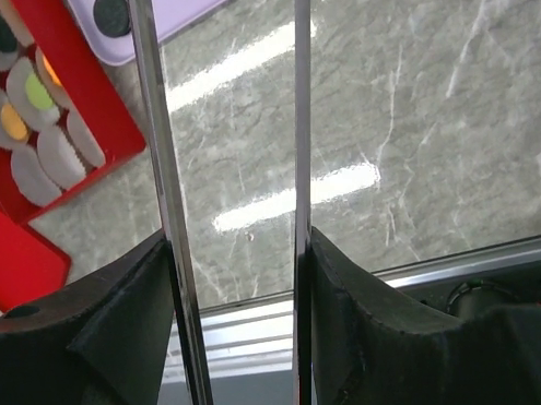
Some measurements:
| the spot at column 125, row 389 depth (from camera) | 0.089 metres |
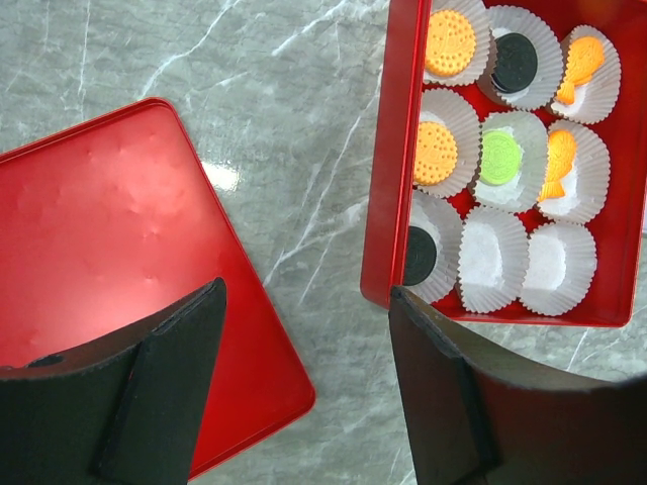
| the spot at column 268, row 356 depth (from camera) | 0.292 metres |
